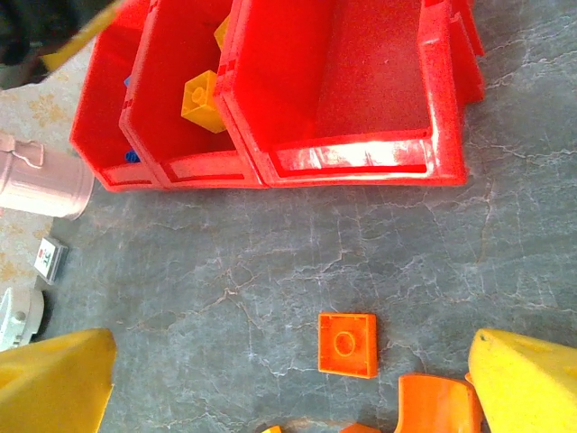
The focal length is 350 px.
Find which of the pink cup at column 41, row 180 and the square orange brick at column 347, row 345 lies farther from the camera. the pink cup
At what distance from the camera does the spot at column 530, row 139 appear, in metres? 0.169 metres
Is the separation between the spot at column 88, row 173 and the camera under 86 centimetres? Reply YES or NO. YES
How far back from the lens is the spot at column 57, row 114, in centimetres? 62.5 centimetres
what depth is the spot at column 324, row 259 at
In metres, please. 0.227 metres
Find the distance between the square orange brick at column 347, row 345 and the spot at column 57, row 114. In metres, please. 0.671 metres
